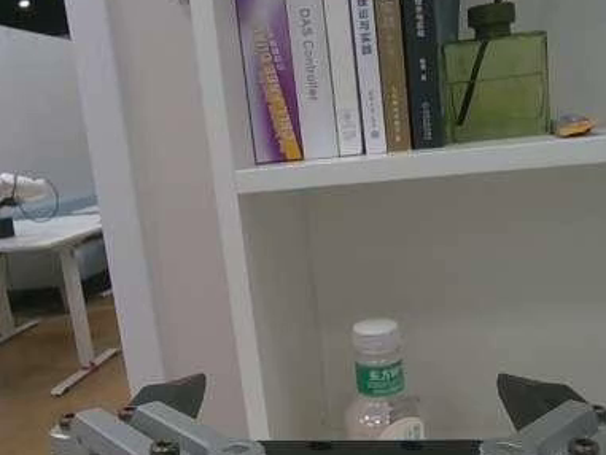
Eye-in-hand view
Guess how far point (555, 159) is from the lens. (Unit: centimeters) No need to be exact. 44
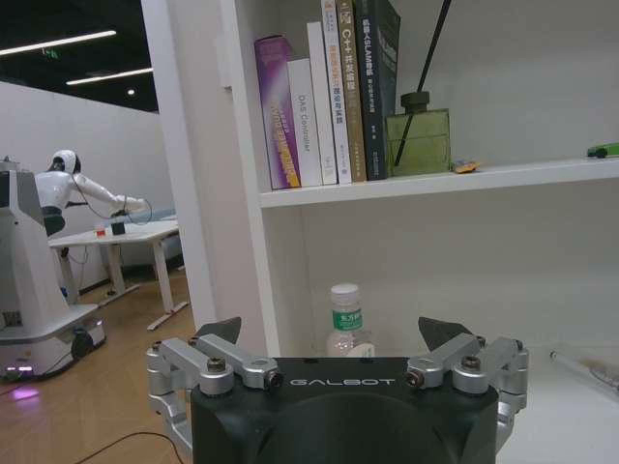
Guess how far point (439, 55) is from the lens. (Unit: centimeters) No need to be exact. 63
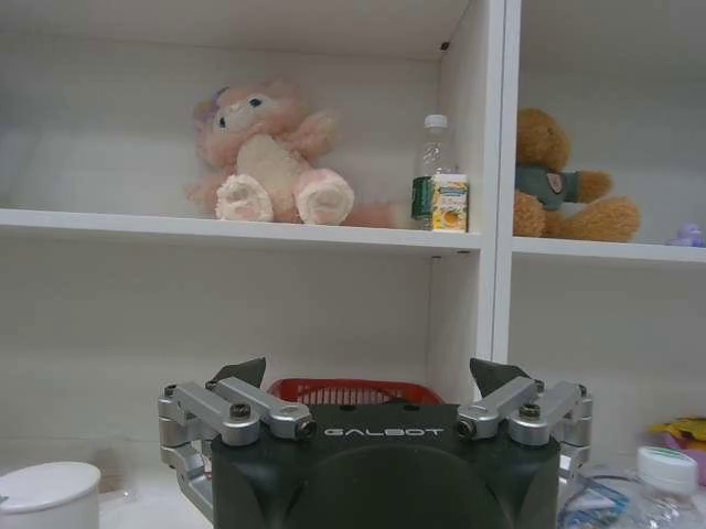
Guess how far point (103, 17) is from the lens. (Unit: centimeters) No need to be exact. 65
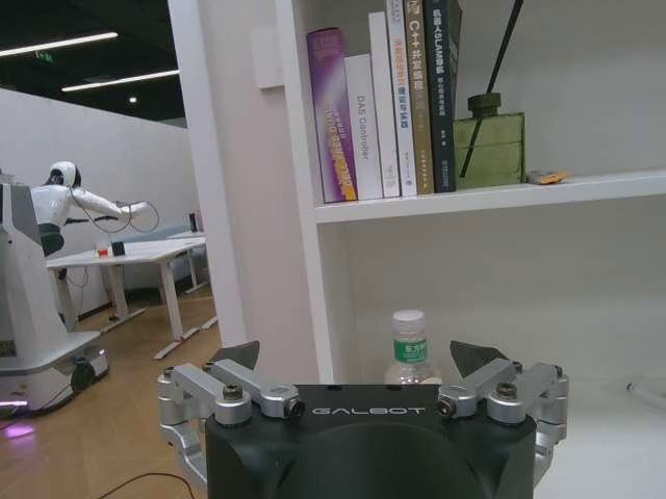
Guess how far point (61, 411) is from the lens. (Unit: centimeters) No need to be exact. 228
